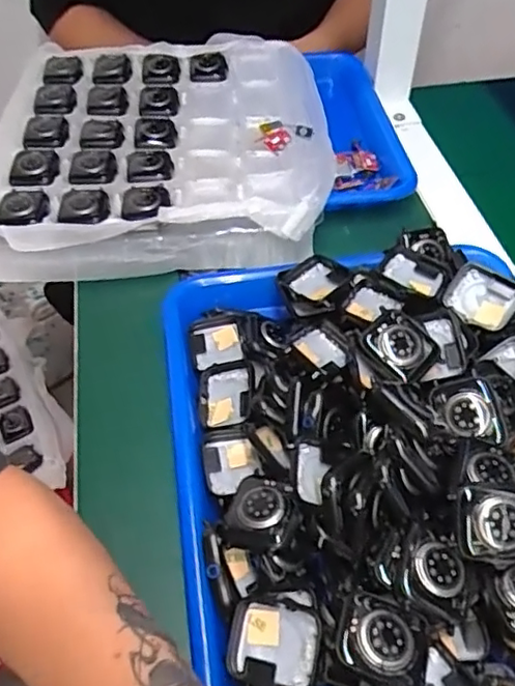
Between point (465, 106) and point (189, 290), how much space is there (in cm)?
44.1

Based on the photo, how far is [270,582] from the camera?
317 mm

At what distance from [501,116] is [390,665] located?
639mm

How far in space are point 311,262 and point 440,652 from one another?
0.24 metres

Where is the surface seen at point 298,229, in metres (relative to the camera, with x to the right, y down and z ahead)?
(0.030, -0.082, 0.447)

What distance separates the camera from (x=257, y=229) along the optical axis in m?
0.46

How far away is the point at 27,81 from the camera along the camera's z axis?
588 millimetres

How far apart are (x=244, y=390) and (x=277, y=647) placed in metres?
0.15

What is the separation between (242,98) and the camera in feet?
1.93

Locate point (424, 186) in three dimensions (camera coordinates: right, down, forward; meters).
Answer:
(0.176, -0.166, 0.652)

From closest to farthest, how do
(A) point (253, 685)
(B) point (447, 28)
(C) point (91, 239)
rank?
(A) point (253, 685), (C) point (91, 239), (B) point (447, 28)

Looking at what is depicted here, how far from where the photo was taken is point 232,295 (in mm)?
450

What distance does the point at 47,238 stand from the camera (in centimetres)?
45.2

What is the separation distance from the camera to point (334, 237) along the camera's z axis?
51.3 cm

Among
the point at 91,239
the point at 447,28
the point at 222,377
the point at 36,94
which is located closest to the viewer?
the point at 222,377

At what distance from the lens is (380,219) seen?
0.52 m

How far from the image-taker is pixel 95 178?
501 millimetres

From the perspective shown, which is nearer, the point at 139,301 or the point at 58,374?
the point at 139,301

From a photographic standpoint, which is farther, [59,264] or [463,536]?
[59,264]

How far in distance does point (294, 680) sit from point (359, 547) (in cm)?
7.1

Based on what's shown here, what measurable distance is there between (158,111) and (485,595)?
48.1 cm

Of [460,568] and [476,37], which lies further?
[476,37]

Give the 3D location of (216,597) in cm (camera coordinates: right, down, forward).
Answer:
(-2.0, 12.3, 30.3)
